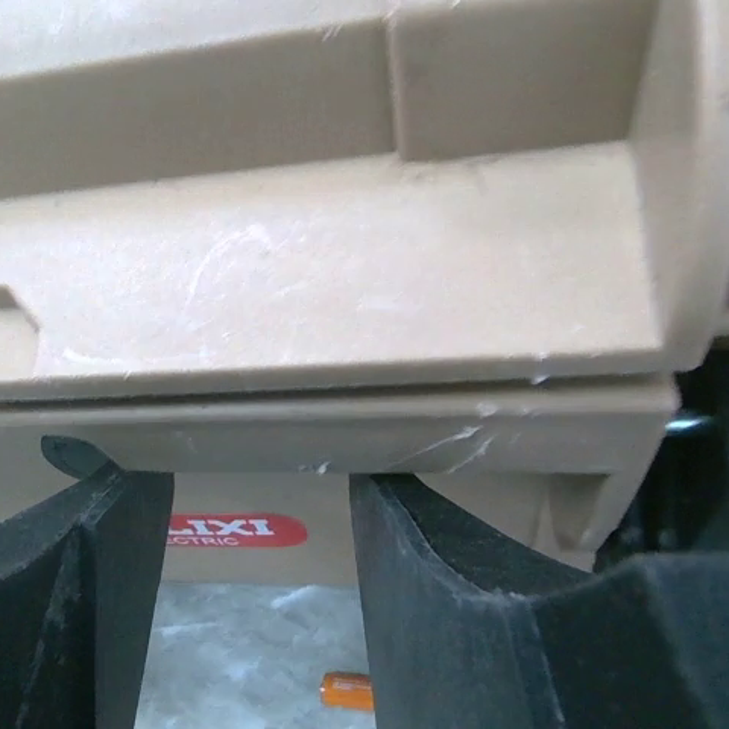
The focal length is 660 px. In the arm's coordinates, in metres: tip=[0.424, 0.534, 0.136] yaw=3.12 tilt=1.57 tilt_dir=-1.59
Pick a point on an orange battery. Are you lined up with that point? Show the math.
Orange battery: pixel (343, 687)
Where the gripper would land if lowered straight down: (256, 444)
Error right in the image ≈ -0.001 m
Error up in the image ≈ -0.023 m
Image right, in the arm's axes = (cos(yaw), sin(yaw)) = (cos(3.12), sin(3.12)) = (-1.000, 0.022)
Image up, in the arm's axes = (-sin(yaw), cos(yaw)) = (-0.022, -1.000)
Move = error right × image right + error up × image up = -0.001 × (-1.000, 0.022) + (-0.023) × (-0.022, -1.000) = (0.002, 0.023) m
Goal = tip + move = (0.424, 0.534) + (0.002, 0.023) = (0.426, 0.557) m
Distance to move = √(0.002² + 0.023²) = 0.023 m
Lined up (within 0.02 m)? 0.023 ≥ 0.02, so no
